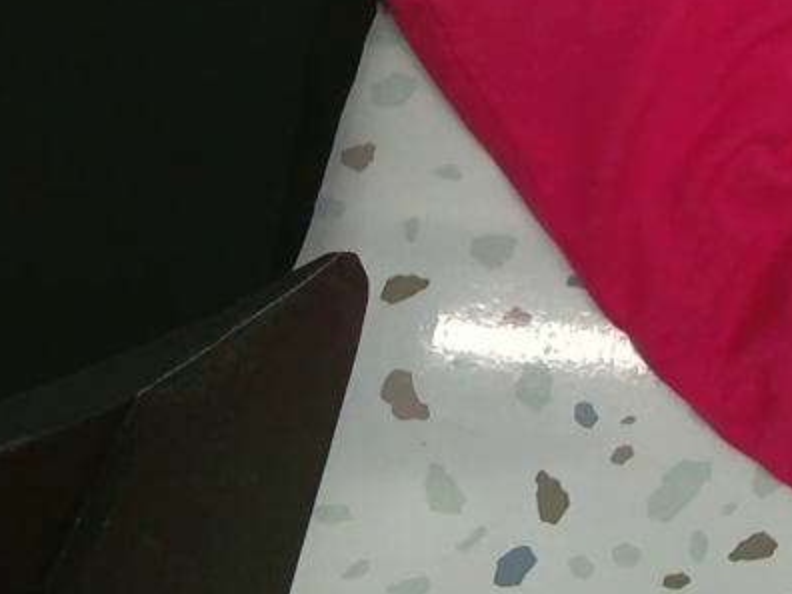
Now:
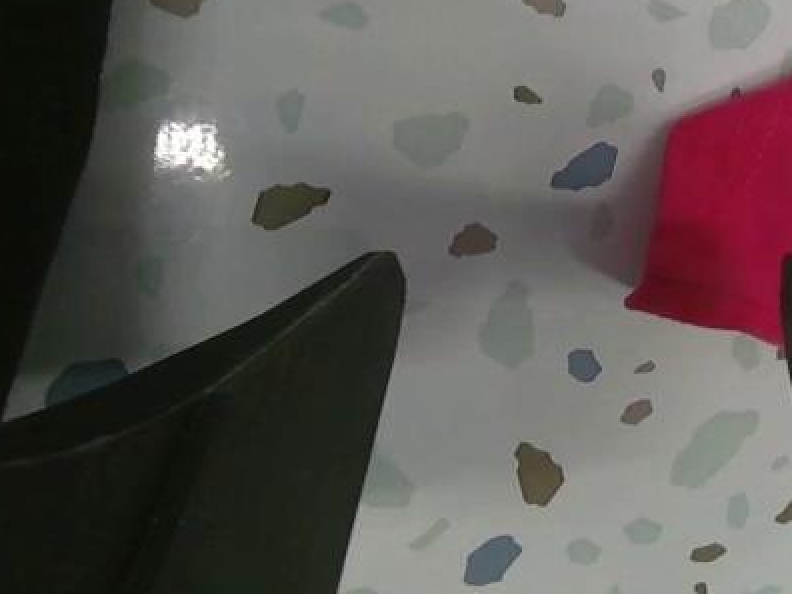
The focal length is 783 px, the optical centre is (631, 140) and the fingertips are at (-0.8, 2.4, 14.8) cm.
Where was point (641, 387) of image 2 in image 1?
[625, 435]
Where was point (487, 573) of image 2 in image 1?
[510, 576]
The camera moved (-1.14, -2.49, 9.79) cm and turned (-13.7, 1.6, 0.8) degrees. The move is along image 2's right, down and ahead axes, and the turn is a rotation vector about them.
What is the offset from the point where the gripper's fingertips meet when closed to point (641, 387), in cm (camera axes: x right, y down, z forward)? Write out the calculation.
Same point in image 1: (625, 435)
Lens distortion: small
Without the rotation = (625, 435) rotated by (13.7, -1.6, -0.8) degrees = (607, 236)
Disparity in y = 236 − 387 = -151 px
Pixels from centre = 236 − 140 = 96 px
Depth = (focal length × move down − pixels from centre × move ahead) / disparity = (783 × (-2.49) − 96 × 9.79) / (-151) = (-1949.67 − 939.84) / (-151) = -2889.51 / (-151) = 19.1 cm
Right of the camera = (x − centre x) × depth / focal length = (641 − 631) × 19.1 / 783 = 0.2 cm
Down from the camera = (y − centre y) × depth / focal length = (387 − 140) × 19.1 / 783 = 6.0 cm
From the fingertips = (right, down, depth) − fingertips = (0.2, 6.0, 19.1) − (-0.8, 2.4, 14.8) = (1.0, 3.6, 4.3) cm
Between the fingers? no
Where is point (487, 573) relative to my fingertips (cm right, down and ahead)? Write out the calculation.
Same point in image 1: (510, 576)
Lens distortion: small
Without the rotation = (510, 576) rotated by (13.7, -1.6, -0.8) degrees = (504, 359)
Disparity in y = 359 − 573 = -214 px
Pixels from centre = 359 − 140 = 219 px
Depth = (focal length × move down − pixels from centre × move ahead) / disparity = (783 × (-2.49) − 219 × 9.79) / (-214) = (-1949.67 − 2144.01) / (-214) = -4093.68 / (-214) = 19.1 cm
Right of the camera ≈ -3.6 cm
Down from the camera ≈ 10.7 cm
From the fingertips = (right, down, depth) − fingertips = (-3.6, 10.7, 19.1) − (-0.8, 2.4, 14.8) = (-2.8, 8.3, 4.3) cm
Between the fingers? no
